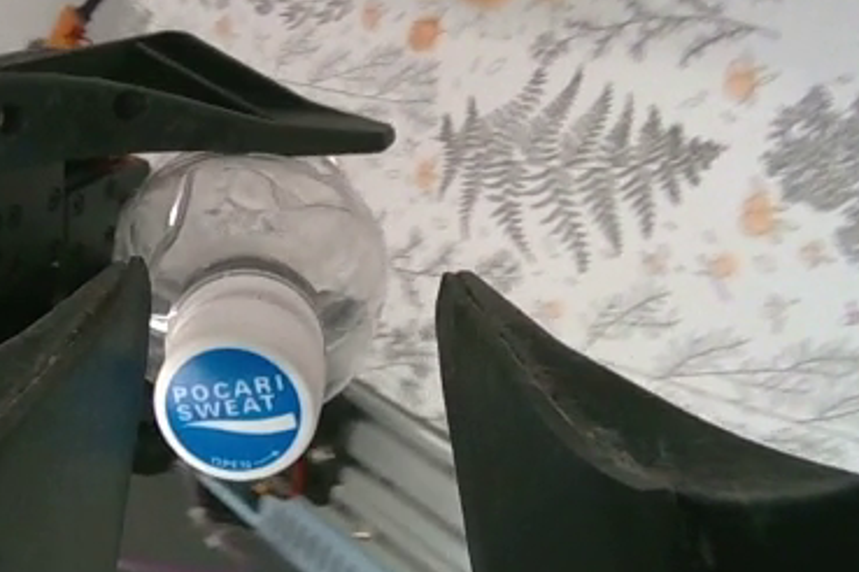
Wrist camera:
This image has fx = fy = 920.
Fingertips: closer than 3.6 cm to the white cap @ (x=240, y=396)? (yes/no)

yes

